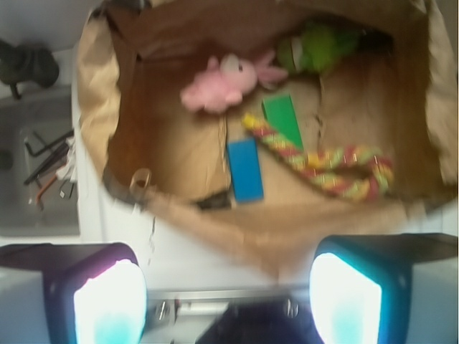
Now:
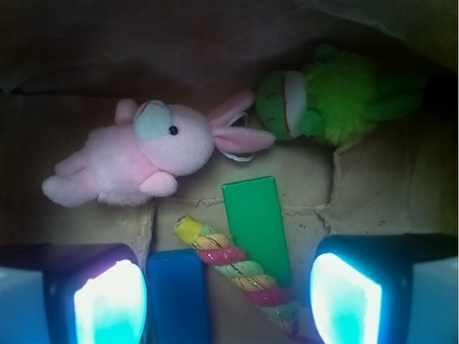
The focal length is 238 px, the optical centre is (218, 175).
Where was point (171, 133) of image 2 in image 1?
[240, 70]
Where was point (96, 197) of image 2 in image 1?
[202, 106]
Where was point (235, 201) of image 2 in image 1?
[269, 108]
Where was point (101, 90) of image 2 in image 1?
[190, 56]
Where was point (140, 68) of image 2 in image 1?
[213, 42]
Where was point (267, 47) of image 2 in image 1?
[280, 25]
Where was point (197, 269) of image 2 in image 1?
[252, 145]
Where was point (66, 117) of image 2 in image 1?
[170, 73]
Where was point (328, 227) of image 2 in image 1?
[321, 122]
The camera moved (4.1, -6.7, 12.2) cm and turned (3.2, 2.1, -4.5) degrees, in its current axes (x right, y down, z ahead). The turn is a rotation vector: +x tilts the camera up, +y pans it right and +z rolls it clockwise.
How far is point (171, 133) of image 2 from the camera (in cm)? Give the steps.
Match in image 1: (240, 70)
Lens distortion: small
Corrected for the turn = (240, 70) rotated by (-3.2, -2.1, 4.5) degrees = (238, 87)
Shift in x = 238 - 171 = 67 px
Pixels from centre = 238 - 218 = 20 px
Depth = (focal length * move right - pixels from centre * move ahead) / shift = (238 * 4.1 - 20 * 12.2) / 67 = (975.8 - 244) / 67 = 731.8 / 67 = 10.9 cm
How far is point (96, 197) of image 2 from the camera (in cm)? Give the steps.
Match in image 1: (202, 106)
Lens distortion: small
Corrected for the turn = (202, 106) rotated by (-3.2, -2.1, 4.5) degrees = (198, 119)
Shift in x = 198 - 96 = 102 px
Pixels from centre = 198 - 218 = -20 px
Depth = (focal length * move right - pixels from centre * move ahead) / shift = (238 * 4.1 - (-20) * 12.2) / 102 = (975.8 - (-244)) / 102 = 1219.8 / 102 = 12.0 cm
